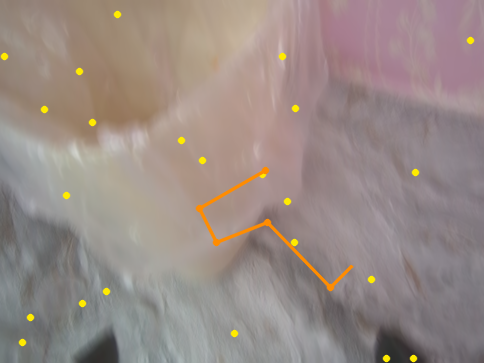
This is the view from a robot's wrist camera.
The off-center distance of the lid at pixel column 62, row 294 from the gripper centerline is 24 cm to the left.
